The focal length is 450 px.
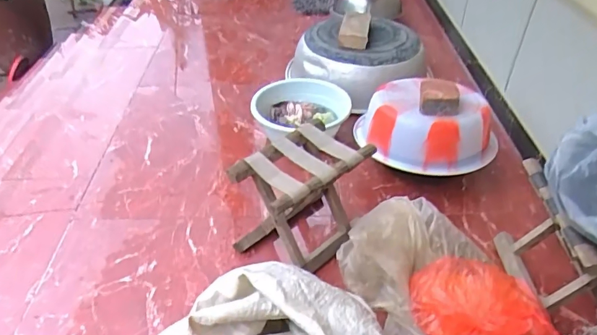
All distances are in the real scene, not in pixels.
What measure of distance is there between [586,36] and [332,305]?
1.334 metres

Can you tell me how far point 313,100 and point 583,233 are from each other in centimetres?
101.0

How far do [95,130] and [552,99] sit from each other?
1.640 meters

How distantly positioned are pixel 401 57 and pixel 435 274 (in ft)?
3.255

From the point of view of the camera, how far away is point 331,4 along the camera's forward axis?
2.488 metres

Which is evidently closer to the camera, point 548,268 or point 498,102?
point 548,268

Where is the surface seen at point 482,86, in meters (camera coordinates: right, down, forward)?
(0.799, -0.351, 1.986)

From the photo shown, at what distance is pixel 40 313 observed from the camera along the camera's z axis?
1.065 metres

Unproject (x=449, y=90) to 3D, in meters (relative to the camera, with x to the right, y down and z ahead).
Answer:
(0.440, -0.223, 1.336)

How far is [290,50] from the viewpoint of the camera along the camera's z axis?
2154mm

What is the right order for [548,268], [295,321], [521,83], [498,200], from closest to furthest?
[295,321] → [548,268] → [498,200] → [521,83]

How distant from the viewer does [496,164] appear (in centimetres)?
146.0

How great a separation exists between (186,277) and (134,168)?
0.473 metres

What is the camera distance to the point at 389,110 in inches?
51.08

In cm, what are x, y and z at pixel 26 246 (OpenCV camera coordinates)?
(-73.2, 21.5, 121.8)

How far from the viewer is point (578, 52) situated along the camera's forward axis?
1.587 m

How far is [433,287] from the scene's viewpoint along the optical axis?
3.344 ft

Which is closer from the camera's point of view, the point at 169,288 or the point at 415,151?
the point at 169,288

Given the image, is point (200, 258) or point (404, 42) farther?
point (404, 42)

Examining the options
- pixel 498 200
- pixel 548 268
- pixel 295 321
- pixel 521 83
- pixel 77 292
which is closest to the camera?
pixel 295 321

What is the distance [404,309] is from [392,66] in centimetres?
102.3

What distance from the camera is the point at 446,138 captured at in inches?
50.23

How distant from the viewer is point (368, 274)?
1096 millimetres
